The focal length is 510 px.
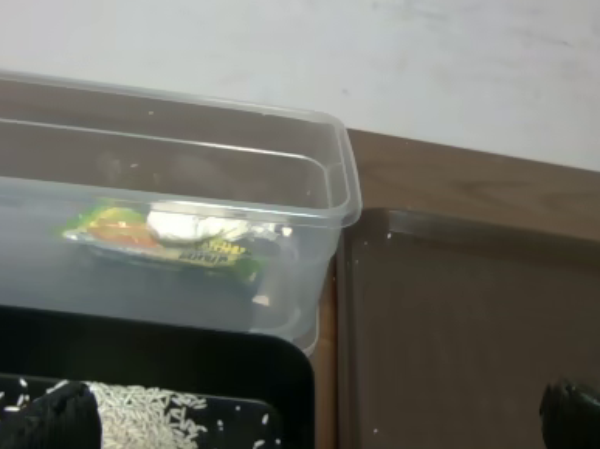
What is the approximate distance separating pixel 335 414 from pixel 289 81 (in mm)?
405

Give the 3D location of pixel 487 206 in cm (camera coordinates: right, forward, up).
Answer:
(18.5, 48.9, 1.7)

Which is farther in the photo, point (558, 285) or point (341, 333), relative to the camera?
point (558, 285)

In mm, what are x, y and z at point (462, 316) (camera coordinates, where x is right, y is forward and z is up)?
(114, 347, -64)

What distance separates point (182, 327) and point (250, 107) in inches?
6.39

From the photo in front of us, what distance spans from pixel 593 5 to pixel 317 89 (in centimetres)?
29.9

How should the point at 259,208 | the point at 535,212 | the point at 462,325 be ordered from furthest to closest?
the point at 535,212, the point at 462,325, the point at 259,208

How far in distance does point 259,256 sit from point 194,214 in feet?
0.133

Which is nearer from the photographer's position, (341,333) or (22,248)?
(22,248)

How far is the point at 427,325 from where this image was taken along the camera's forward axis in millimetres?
334

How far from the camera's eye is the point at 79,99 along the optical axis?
1.118 feet

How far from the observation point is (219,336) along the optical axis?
0.835 feet

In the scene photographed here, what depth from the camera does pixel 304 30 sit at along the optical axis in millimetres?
542

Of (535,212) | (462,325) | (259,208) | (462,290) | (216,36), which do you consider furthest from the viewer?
(216,36)

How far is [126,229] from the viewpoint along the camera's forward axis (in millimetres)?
249

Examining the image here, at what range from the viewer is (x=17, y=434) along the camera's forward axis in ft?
0.237

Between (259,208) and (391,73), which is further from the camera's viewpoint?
(391,73)

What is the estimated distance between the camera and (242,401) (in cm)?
26.7

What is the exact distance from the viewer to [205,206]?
9.28 inches

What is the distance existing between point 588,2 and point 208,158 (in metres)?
0.426

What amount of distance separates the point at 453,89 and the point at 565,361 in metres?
0.341

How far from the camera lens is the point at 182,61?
57.1 centimetres

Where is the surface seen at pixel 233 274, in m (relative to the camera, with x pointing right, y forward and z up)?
(-0.035, 0.269, -0.027)
